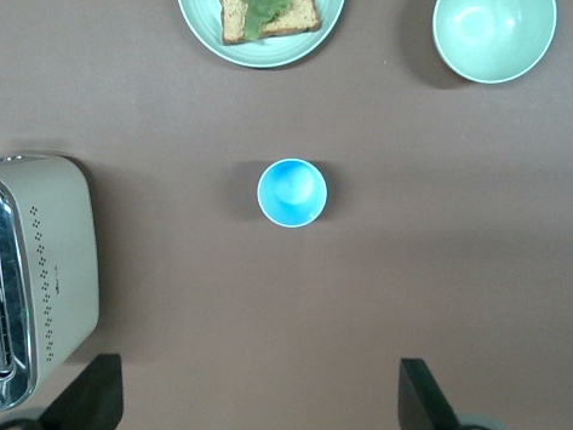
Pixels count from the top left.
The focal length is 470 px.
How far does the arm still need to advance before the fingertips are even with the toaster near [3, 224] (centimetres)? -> approximately 27.3 cm
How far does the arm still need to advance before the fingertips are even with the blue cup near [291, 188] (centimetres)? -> approximately 43.5 cm
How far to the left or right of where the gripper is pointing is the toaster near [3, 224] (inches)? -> left: 10.2 in
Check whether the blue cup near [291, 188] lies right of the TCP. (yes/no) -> yes
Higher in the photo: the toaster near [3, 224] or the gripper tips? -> the toaster near [3, 224]
